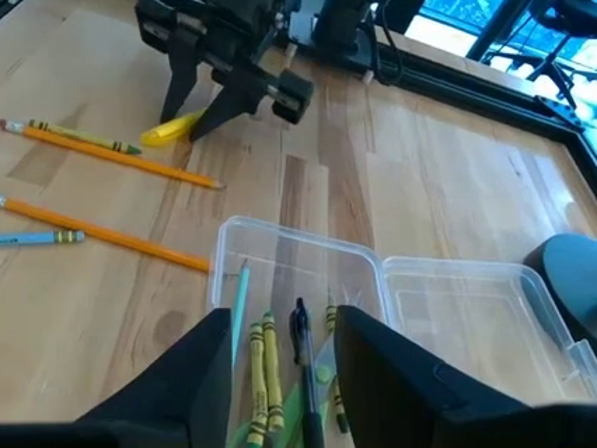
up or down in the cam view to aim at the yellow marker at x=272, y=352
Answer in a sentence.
For the jaws to point directly at the yellow marker at x=272, y=352, the camera frame direction is down.
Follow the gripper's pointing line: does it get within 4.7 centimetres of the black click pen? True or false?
false
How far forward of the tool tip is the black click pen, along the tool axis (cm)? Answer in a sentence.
Ignoring sideways offset, the black click pen is ahead of the fingertips along the tool axis by 18.3 centimetres.
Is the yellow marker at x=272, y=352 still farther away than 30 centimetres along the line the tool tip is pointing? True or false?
false
